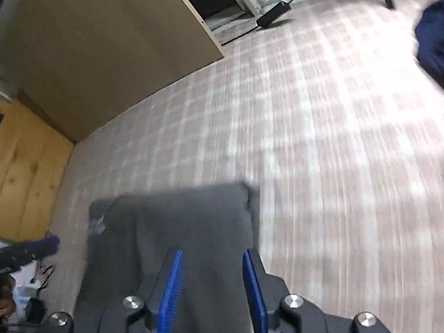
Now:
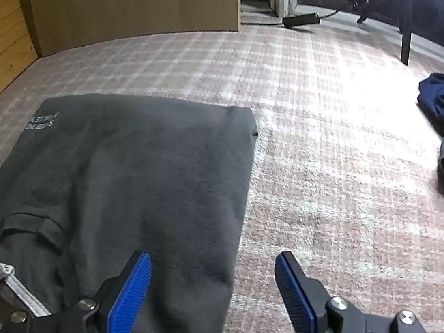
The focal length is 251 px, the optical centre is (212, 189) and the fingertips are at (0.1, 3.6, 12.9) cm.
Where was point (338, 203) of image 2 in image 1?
[342, 238]
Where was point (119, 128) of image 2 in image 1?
[154, 228]
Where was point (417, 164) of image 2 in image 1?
[425, 156]
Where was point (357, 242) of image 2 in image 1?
[363, 271]
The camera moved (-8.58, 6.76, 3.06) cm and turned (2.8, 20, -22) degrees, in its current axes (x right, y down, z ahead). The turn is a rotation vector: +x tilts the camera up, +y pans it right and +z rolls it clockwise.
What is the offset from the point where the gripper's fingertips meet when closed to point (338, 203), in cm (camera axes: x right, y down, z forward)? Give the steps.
Same point in image 1: (342, 238)
Lens distortion: large, but it has little effect on this depth
Without the rotation = (342, 238) rotated by (-2.8, -20, 22) degrees = (221, 271)
Parallax in x = 221 - 338 = -117 px
Pixels from centre = 221 - 212 = 9 px
Depth = (focal length * move right - pixels from centre * move ahead) / parallax = (251 * (-8.58) - 9 * 3.06) / (-117) = (-2153.58 - 27.54) / (-117) = -2181.12 / (-117) = 18.6 cm
Right of the camera ≈ 10.3 cm
Down from the camera ≈ 1.2 cm
From the fingertips = (right, down, depth) - fingertips = (10.3, 1.2, 18.6) - (0.1, 3.6, 12.9) = (10.2, -2.4, 5.7) cm
Would the fingertips close on that exact spot? no
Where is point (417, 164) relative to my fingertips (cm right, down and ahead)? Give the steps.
Same point in image 1: (425, 156)
Lens distortion: too large to triangulate
Estimated depth ≈ 19.4 cm
Right of the camera ≈ 21.2 cm
Down from the camera ≈ -2.5 cm
From the fingertips = (right, down, depth) - fingertips = (21.2, -2.5, 19.4) - (0.1, 3.6, 12.9) = (21.1, -6.1, 6.5) cm
Would the fingertips close on that exact spot? no
